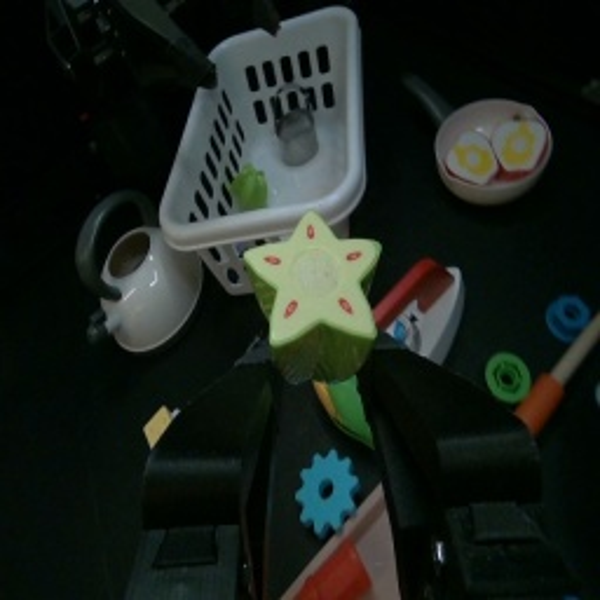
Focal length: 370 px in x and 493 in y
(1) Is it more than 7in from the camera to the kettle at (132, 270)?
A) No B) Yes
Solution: B
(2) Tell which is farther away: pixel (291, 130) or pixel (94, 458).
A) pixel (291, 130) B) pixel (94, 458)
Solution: A
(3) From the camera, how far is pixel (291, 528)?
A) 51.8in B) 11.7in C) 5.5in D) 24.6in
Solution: B
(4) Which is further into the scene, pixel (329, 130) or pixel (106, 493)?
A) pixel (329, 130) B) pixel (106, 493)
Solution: A
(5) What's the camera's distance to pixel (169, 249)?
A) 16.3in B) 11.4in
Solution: A
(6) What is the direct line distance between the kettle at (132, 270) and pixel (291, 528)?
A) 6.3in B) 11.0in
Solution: B
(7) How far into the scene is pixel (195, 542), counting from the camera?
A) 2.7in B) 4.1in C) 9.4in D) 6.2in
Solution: A
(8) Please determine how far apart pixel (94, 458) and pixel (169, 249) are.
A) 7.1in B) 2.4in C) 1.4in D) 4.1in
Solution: A
